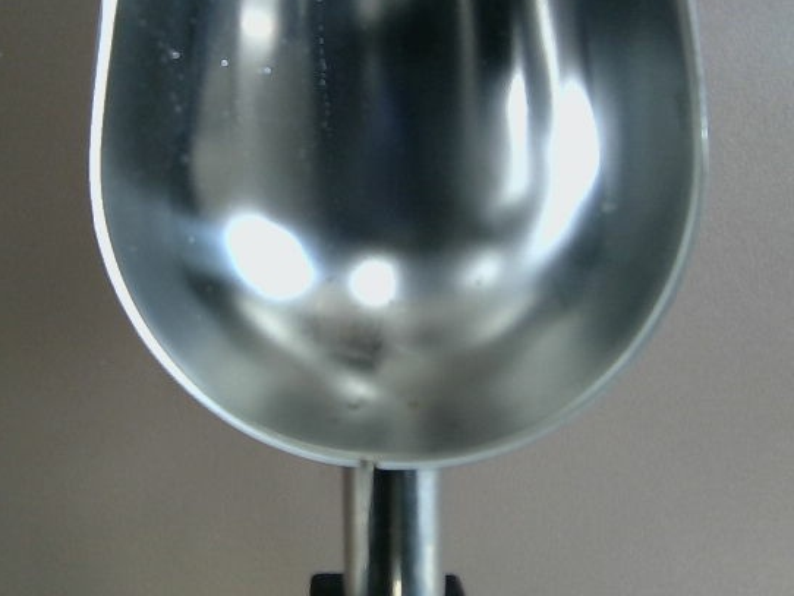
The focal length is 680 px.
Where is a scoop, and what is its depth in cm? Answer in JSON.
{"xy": [399, 135], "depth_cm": 15.2}
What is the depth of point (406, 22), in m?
0.153
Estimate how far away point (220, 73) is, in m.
0.144
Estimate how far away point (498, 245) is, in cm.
14.4
